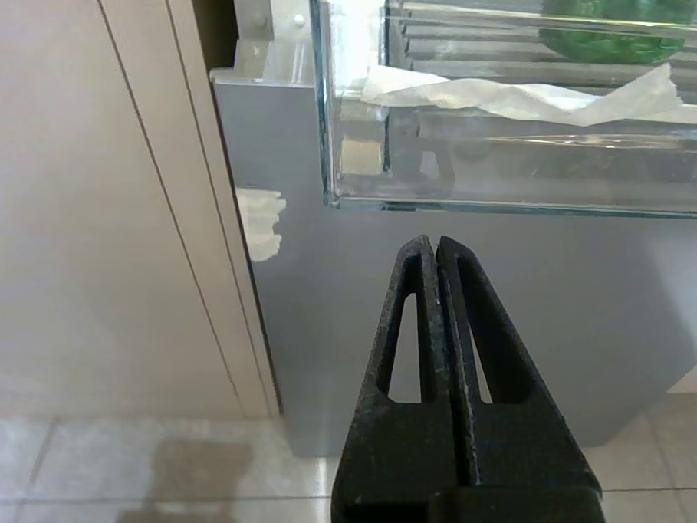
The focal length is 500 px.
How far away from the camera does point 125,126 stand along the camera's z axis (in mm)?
429

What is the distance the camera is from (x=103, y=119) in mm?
423

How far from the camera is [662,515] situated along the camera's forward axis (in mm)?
798

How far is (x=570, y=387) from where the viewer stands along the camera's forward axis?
0.645 meters

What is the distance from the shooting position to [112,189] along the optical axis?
18.92 inches

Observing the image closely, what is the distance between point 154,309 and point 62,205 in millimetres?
180

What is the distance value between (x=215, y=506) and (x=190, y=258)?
0.536m

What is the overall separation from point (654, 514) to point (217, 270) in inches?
32.89

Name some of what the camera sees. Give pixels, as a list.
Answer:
- grey panel [575,308]

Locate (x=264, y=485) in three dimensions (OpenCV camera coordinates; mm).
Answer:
(-148, 399, 888)

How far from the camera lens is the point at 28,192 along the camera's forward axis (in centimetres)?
48.1

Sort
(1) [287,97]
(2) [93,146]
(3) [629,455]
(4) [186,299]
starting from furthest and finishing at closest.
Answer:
(3) [629,455] > (4) [186,299] > (2) [93,146] > (1) [287,97]

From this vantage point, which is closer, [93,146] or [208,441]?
[93,146]

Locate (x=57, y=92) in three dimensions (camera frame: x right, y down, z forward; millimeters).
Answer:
(-225, -132, 403)

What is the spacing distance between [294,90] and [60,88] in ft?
0.685

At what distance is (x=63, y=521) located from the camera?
877 millimetres

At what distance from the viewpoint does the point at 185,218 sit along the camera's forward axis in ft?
1.678

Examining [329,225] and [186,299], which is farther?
[186,299]
